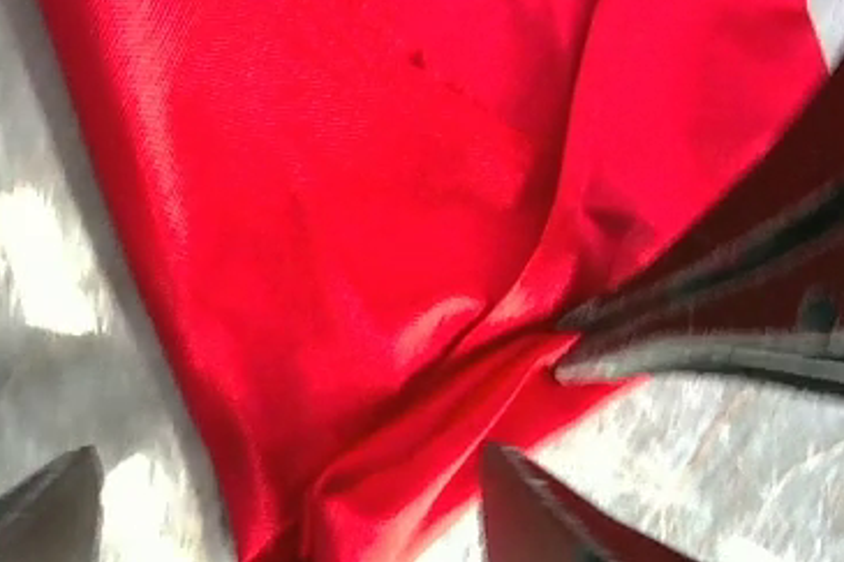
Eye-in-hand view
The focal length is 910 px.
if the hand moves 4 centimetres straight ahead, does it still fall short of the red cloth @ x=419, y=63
yes
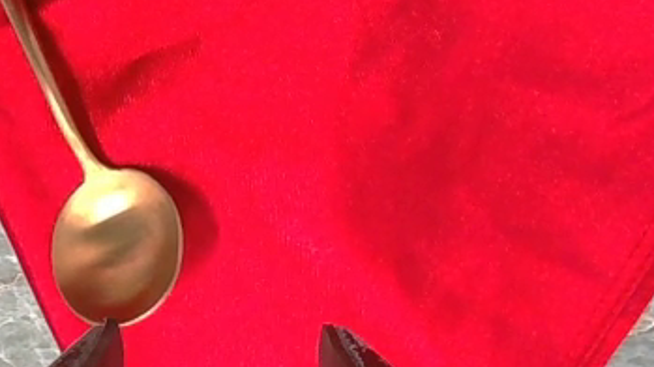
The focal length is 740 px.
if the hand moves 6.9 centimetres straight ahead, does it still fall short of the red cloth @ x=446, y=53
yes
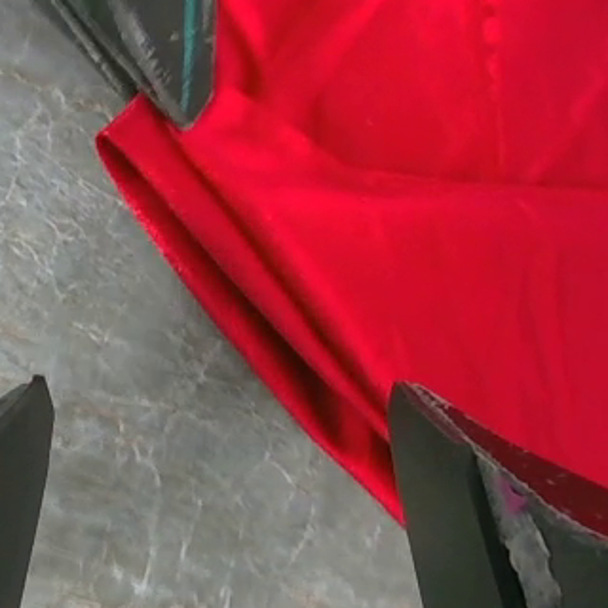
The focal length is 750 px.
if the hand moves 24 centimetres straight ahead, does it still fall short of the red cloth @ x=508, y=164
no
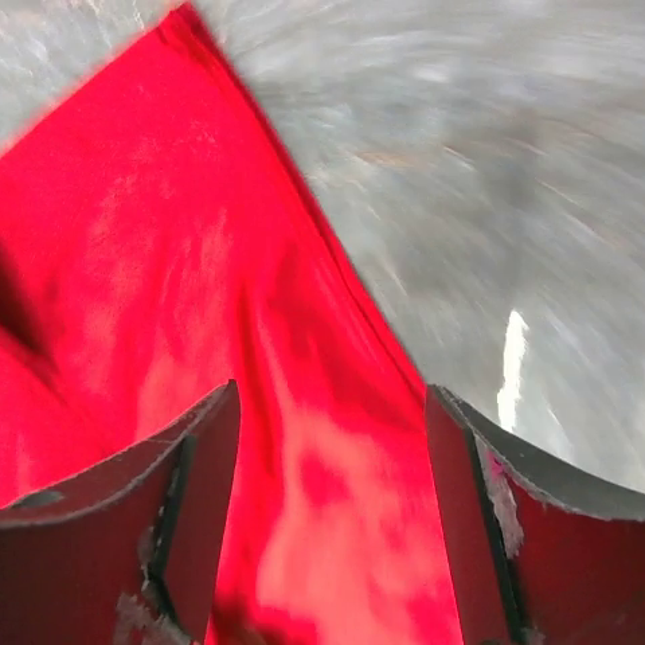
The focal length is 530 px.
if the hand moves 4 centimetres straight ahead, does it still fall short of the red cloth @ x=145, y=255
yes
